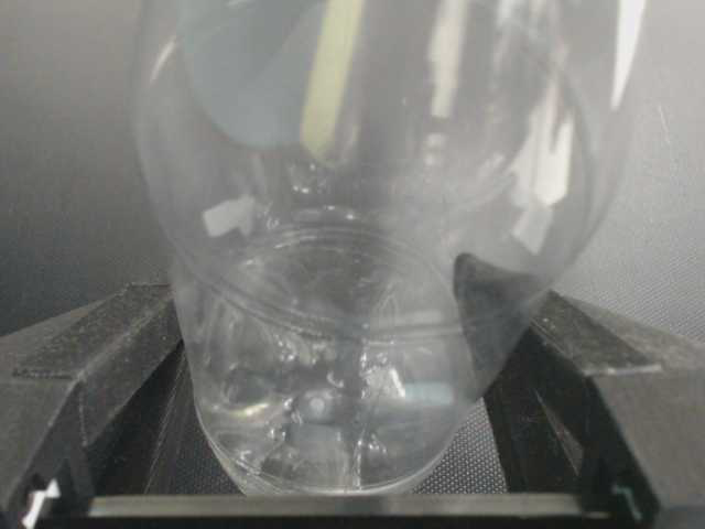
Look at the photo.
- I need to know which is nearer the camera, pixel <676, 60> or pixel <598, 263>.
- pixel <598, 263>
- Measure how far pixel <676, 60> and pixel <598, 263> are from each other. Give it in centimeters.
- about 9 centimeters
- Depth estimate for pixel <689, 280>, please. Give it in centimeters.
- about 18 centimeters
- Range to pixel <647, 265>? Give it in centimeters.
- about 18 centimeters
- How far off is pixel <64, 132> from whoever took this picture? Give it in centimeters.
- about 20 centimeters
